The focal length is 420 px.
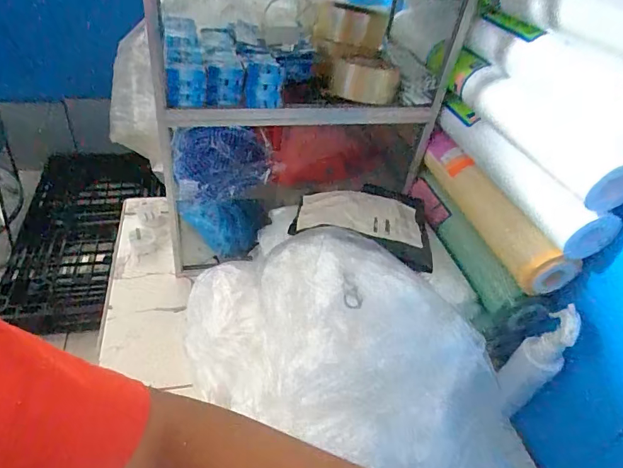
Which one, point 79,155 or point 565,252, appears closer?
point 565,252

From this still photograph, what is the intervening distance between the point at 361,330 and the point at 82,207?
2044mm

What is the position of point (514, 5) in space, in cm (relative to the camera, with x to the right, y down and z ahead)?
(27.7, -31.3, 59.9)

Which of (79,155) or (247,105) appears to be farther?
(79,155)

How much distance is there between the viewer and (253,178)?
0.711 m

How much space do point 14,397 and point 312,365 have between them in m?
0.290

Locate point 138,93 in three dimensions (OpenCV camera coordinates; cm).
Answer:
(-38.2, -30.8, 90.1)

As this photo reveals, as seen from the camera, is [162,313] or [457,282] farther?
[162,313]

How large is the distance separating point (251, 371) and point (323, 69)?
49.5 centimetres

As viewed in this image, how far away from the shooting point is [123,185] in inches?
86.36

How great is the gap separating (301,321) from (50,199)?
6.688 ft

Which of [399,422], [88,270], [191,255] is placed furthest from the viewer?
[88,270]

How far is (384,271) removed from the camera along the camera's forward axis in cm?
48.0

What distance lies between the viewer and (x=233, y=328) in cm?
55.2

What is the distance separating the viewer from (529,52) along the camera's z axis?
1.758 ft

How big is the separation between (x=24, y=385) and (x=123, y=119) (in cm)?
78.9

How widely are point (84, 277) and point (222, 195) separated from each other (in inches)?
51.15

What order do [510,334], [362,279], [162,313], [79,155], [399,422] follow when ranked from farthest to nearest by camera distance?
[79,155] > [162,313] > [510,334] > [362,279] > [399,422]

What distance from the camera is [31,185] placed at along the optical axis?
2.070m

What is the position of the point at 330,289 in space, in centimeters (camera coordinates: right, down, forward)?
(1.9, 6.0, 45.6)

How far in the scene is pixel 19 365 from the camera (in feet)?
0.706

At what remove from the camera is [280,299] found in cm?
50.9

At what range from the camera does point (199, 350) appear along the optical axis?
0.583 m
